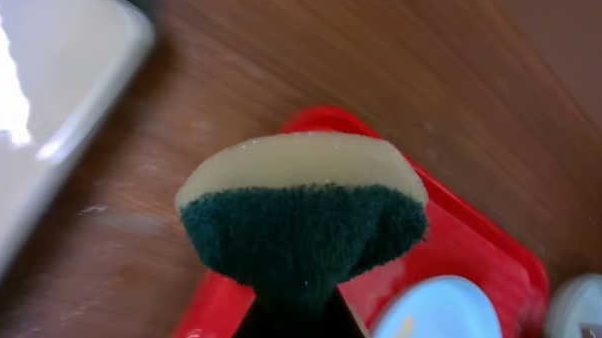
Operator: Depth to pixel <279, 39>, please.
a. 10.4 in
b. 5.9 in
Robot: a
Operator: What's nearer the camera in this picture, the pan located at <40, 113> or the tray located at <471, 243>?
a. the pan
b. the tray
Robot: a
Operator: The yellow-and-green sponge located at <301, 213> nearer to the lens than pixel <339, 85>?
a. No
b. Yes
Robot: b
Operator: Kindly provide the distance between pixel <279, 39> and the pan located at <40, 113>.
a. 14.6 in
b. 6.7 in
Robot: b
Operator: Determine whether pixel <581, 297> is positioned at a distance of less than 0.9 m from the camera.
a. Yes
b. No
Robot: a
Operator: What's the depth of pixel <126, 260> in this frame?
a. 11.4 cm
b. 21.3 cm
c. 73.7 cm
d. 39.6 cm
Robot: b
